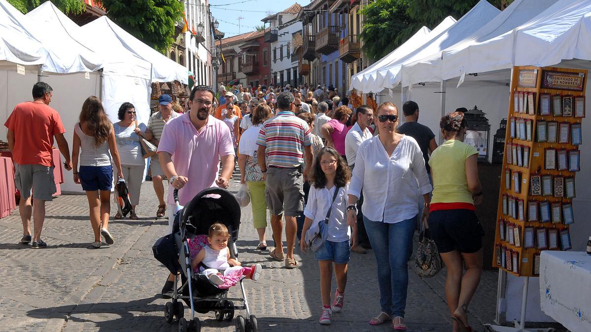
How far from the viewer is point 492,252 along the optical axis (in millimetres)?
7676

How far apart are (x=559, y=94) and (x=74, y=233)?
6.57 m

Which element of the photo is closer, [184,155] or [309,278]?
[184,155]

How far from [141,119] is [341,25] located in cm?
3894

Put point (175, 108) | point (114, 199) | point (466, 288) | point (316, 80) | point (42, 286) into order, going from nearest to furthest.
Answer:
point (466, 288)
point (42, 286)
point (114, 199)
point (175, 108)
point (316, 80)

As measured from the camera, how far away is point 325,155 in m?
6.03

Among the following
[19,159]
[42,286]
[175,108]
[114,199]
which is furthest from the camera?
[175,108]

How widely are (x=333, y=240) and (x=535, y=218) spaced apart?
1.62 metres

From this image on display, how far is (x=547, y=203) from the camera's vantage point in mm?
5465

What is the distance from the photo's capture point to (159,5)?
26.5 metres

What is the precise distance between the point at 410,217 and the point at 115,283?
311 centimetres

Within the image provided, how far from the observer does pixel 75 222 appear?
10.3m

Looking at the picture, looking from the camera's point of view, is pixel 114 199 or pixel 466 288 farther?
pixel 114 199

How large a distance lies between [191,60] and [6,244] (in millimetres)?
39973

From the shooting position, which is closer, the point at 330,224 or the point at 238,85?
the point at 330,224

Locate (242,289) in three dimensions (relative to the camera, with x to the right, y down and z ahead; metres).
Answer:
(-0.40, 0.92, 5.20)

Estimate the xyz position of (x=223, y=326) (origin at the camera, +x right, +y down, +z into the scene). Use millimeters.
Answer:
(-574, 1290, 5574)

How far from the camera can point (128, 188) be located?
36.5 feet

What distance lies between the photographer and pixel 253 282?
716 cm

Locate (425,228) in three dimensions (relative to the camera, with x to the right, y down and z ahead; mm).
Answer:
(1116, 536, 5961)

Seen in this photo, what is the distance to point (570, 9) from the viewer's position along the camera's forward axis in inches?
218

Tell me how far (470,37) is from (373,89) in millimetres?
4741

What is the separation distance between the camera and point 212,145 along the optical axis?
5.97 meters
